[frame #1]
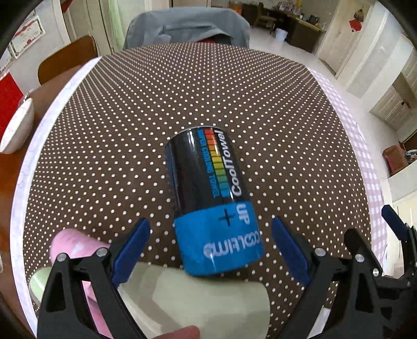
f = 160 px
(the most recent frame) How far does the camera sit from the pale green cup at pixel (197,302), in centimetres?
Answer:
8.2cm
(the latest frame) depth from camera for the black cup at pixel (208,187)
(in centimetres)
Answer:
11.1cm
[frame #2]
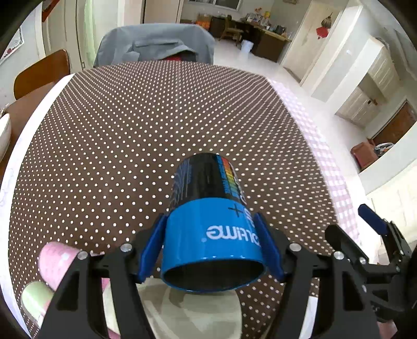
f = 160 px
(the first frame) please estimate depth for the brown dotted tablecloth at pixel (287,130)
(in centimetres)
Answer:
22.1cm
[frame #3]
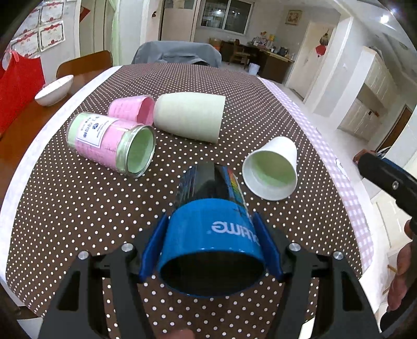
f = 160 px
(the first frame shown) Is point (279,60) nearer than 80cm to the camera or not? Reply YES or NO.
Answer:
YES
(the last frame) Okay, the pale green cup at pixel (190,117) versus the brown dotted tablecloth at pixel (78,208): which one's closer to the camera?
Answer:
the brown dotted tablecloth
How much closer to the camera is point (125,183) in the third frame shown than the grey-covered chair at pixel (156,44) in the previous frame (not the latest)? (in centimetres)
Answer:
26.3cm
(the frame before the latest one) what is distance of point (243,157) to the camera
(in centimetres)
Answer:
24.3cm
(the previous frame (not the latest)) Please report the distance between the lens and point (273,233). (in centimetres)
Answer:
8.3cm
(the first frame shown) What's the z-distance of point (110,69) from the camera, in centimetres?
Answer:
27.1cm
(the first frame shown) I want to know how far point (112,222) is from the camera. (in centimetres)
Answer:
15.3cm
